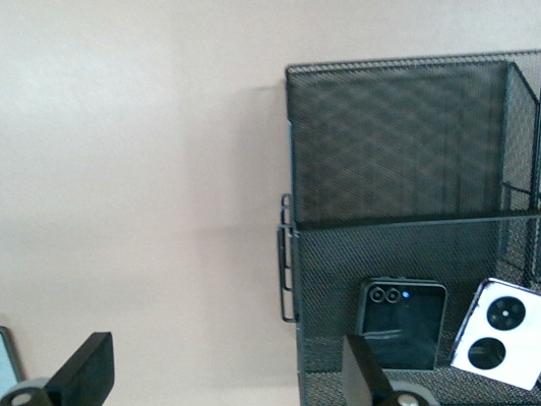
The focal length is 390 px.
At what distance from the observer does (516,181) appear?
1.401 ft

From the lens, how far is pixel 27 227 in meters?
0.467

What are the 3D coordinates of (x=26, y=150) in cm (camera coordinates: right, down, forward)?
(-28.5, -6.2, 44.8)

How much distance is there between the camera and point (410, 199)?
0.461m

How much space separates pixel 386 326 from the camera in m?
0.383

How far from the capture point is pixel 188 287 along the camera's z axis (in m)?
0.486

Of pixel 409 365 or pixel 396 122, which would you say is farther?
pixel 396 122

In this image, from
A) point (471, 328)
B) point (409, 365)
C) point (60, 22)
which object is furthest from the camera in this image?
point (60, 22)

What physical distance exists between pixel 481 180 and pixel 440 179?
0.047 metres

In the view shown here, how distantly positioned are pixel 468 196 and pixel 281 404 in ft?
1.161

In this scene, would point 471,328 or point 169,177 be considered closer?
point 471,328

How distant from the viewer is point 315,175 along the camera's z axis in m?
0.455

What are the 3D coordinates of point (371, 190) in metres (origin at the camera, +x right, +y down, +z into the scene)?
(0.117, -0.014, 0.459)

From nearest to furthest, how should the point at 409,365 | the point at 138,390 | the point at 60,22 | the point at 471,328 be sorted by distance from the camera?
the point at 471,328 → the point at 409,365 → the point at 60,22 → the point at 138,390

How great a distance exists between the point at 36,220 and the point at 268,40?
1.141 feet

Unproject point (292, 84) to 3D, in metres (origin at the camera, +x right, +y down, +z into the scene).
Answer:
(0.024, -0.130, 0.434)

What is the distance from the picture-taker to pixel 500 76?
1.419 feet

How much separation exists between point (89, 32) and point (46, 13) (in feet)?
0.167

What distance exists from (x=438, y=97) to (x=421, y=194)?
110 millimetres

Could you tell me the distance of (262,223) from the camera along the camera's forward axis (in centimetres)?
46.9

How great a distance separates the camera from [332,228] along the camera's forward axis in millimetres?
320

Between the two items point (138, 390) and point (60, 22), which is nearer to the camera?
point (60, 22)

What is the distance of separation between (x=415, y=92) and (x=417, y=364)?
11.21 inches
